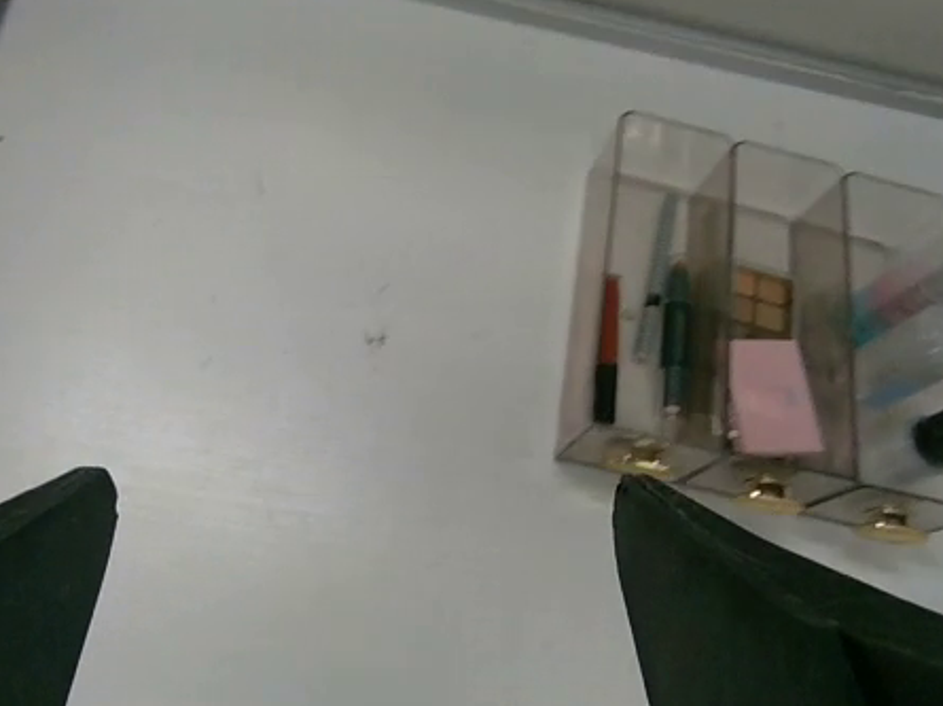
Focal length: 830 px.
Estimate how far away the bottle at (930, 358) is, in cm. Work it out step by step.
True size ≈ 3.8 cm
Endpoints: (911, 319), (941, 380)
Apparent size = √((941 − 911)² + (380 − 319)²) = 68 px
Depth = focal length × true size ÷ apparent size = 830 × 3.8 ÷ 68 = 46.4 cm
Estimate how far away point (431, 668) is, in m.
0.45
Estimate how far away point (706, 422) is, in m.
0.50
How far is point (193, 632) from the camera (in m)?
0.44
